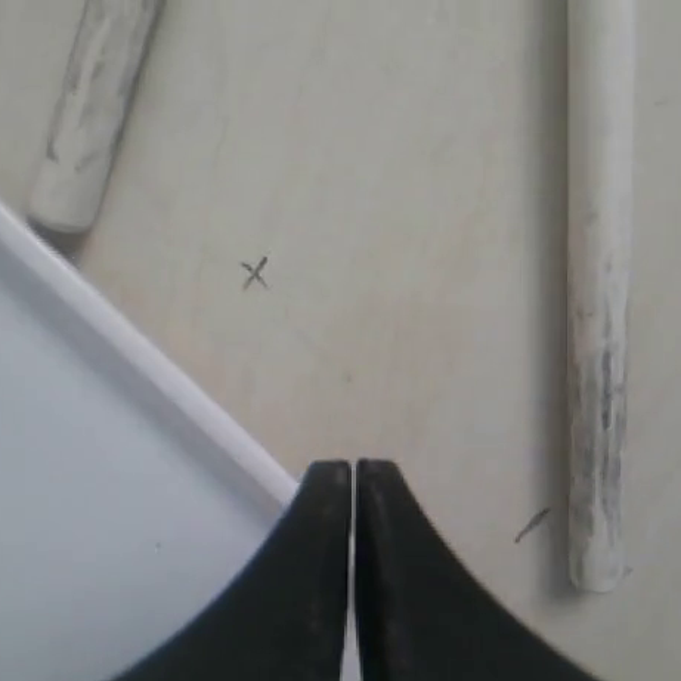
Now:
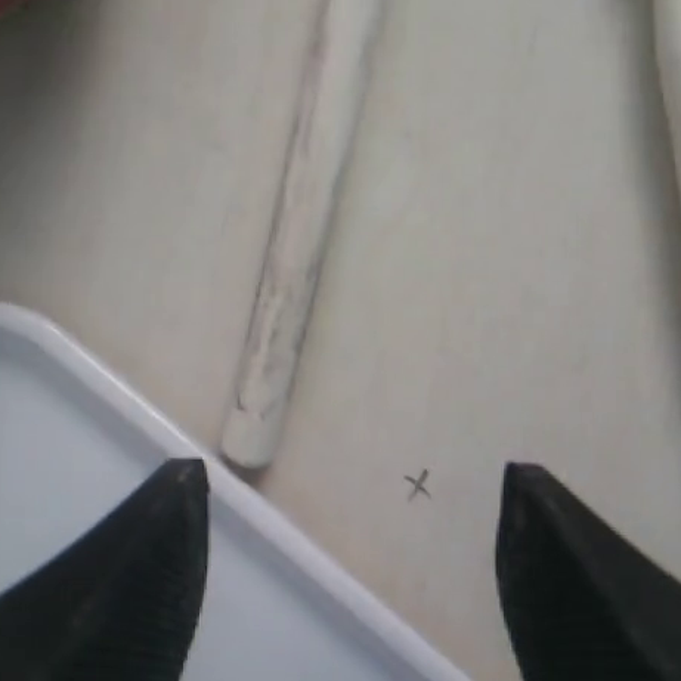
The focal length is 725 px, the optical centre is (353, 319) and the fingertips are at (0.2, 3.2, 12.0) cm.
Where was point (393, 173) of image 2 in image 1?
out of view
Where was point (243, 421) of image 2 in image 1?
[53, 173]
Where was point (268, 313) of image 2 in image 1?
[91, 42]
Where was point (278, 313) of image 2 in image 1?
[104, 43]
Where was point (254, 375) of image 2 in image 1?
[70, 119]
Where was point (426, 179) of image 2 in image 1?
out of view
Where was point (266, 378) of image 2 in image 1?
[84, 124]
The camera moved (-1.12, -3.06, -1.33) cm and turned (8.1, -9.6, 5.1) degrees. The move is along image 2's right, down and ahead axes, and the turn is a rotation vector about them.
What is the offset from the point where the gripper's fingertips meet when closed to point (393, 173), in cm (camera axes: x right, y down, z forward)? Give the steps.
Same point in image 1: out of view, so can't triangulate
Depth by eye ≈ 18.5 cm
Right of the camera = (x - centre x) · depth / focal length = (393 - 353) · 18.5 / 725 = 1.0 cm
Down from the camera = (y - centre y) · depth / focal length = (173 - 319) · 18.5 / 725 = -3.7 cm
From the fingertips = (right, down, depth) - fingertips = (1.0, -3.7, 18.5) - (0.2, 3.2, 12.0) = (0.8, -6.9, 6.5) cm
Is that point where the fingertips would close? no
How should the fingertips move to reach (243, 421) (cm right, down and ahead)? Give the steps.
Same point in image 1: (53, 173)
Lens distortion: small
Without the rotation = (53, 173) rotated by (-8.1, 9.6, -5.1) degrees = (184, 302)
Disparity in y = 302 - 421 = -119 px
Pixels from centre = 302 - 319 = -17 px
Depth = (focal length · move down - pixels from centre · move ahead) / disparity = (725 · (-3.06) - (-17) · (-1.33)) / (-119) = (-2218.5 - 22.61) / (-119) = -2241.11 / (-119) = 18.8 cm
Right of the camera = (x - centre x) · depth / focal length = (243 - 353) · 18.8 / 725 = -2.9 cm
Down from the camera = (y - centre y) · depth / focal length = (421 - 319) · 18.8 / 725 = 2.6 cm
From the fingertips = (right, down, depth) - fingertips = (-2.9, 2.6, 18.8) - (0.2, 3.2, 12.0) = (-3.1, -0.6, 6.8) cm
Is that point where the fingertips would close? no
